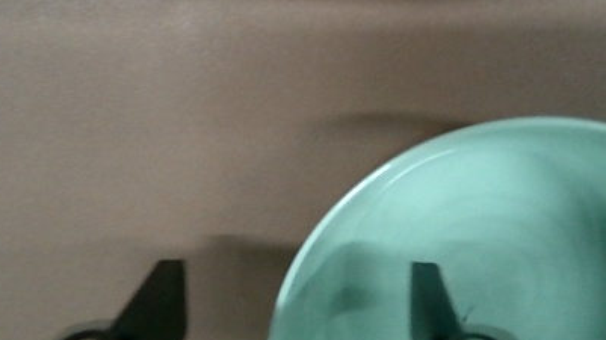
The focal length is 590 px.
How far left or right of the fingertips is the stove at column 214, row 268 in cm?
No stove in view.

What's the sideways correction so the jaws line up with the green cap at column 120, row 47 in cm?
Not found.

